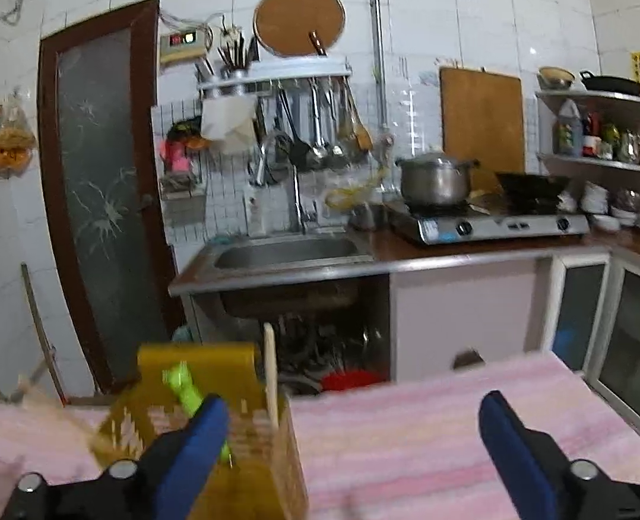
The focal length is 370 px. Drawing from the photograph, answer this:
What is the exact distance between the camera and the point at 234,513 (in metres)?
0.209

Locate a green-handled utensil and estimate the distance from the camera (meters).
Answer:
(187,387), 0.254 meters

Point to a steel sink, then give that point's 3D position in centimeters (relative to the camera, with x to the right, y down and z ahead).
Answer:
(291, 252), at (-9.0, -2.4, 116.4)

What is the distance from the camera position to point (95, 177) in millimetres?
1396

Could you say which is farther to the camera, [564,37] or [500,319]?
[564,37]

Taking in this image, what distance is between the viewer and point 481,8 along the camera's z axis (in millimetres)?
1321

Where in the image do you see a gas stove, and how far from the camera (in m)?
(487, 225), 1.066 m

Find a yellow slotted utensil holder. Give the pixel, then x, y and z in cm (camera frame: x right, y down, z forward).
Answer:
(244,492), at (-5.3, 15.0, 20.1)

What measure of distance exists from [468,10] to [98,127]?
1.745m

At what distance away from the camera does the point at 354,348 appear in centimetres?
139.7

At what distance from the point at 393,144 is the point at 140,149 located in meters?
1.059

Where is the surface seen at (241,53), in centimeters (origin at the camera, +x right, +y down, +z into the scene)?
(-32.4, -82.6, 127.4)

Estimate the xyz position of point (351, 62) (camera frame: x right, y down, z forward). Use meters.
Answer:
(0.114, -0.824, 1.360)

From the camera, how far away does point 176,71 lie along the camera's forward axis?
129.4 cm

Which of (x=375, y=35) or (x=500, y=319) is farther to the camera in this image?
(x=375, y=35)

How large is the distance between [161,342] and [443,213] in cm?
138.9

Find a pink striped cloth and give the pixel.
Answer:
(410, 498)

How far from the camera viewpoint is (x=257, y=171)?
1383mm

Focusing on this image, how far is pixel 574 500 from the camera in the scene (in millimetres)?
53

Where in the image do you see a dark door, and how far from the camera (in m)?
(101, 190), 1.414 m

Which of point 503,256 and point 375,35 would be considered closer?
point 503,256

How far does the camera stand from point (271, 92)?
1.308 metres

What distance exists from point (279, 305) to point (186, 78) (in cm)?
101.5
